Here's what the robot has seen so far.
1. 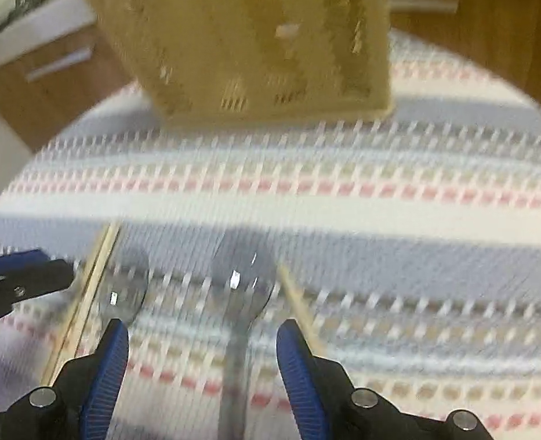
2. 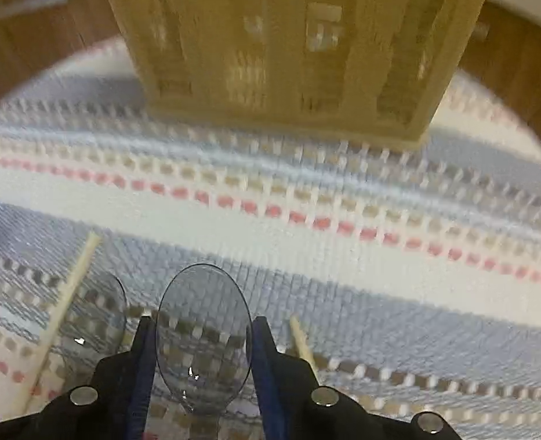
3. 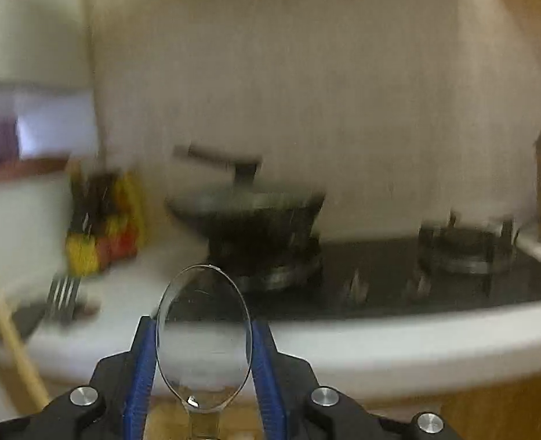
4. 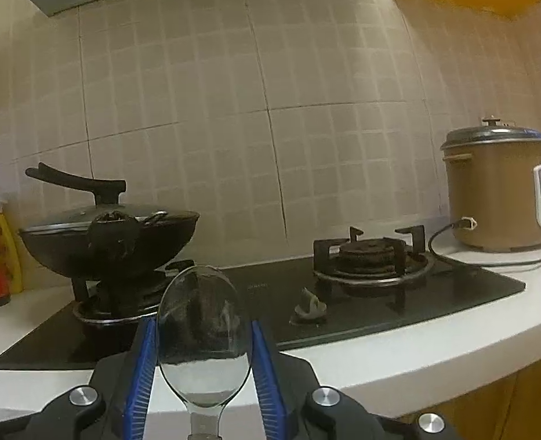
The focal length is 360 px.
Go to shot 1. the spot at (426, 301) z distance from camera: 17.3 cm
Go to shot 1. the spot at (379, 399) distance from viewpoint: 7.9 cm
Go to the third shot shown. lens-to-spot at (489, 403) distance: 37.8 cm
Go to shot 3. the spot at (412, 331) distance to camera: 41.4 cm
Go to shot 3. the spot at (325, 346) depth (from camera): 41.1 cm
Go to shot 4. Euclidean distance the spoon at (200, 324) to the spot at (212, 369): 1.6 cm
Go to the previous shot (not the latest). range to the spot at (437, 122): 84.9 cm
